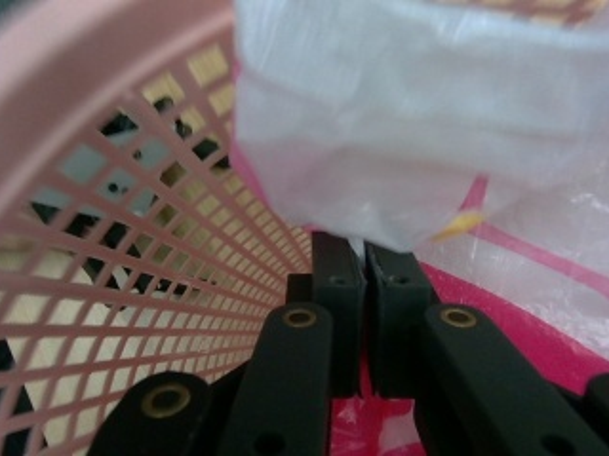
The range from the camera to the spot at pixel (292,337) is 67 mm.
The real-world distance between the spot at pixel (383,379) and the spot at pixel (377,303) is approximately 16 mm.
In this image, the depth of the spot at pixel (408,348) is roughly 79 mm.
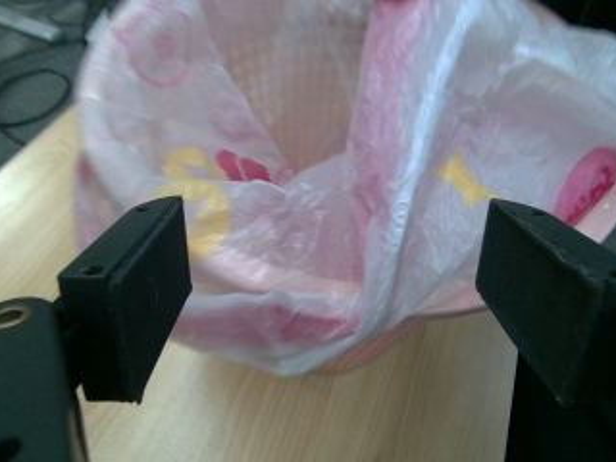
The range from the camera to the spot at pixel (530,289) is 89 mm.
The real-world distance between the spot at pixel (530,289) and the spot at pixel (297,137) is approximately 276 mm.
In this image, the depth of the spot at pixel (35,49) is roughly 1585 mm.
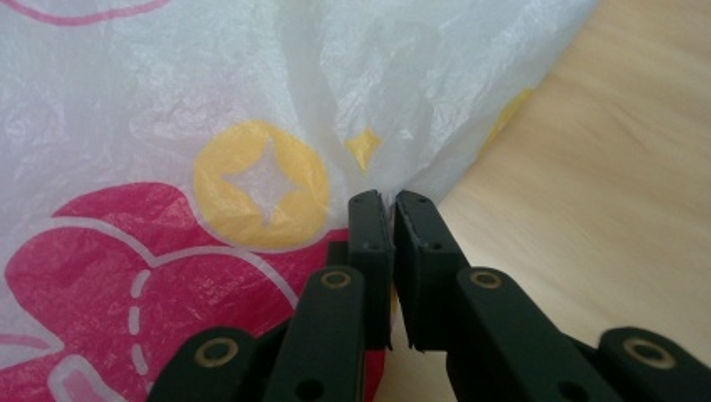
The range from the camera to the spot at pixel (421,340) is 79 mm.
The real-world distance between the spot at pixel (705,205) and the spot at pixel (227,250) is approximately 158 mm.
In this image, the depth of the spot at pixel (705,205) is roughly 126 mm.
